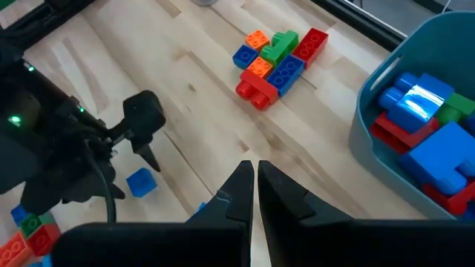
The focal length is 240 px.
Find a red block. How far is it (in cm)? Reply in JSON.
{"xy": [307, 51], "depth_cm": 38.7}
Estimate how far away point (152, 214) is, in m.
0.357
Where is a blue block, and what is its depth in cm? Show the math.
Position in the image: (287, 71)
Edges: (276, 66), (294, 81)
Apparent size = √((294 - 276)² + (81 - 66)²) = 23 px
Physical size ≈ 3.7 cm
Depth = focal length · physical size / apparent size = 240 · 3.7 / 23 = 38.6 cm
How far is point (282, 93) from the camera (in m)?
0.378
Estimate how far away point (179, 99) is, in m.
0.421
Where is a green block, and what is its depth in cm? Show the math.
Position in the image: (284, 43)
Edges: (266, 60), (294, 31)
Apparent size = √((294 - 266)² + (60 - 31)²) = 40 px
Physical size ≈ 6.7 cm
Depth = focal length · physical size / apparent size = 240 · 6.7 / 40 = 40.2 cm
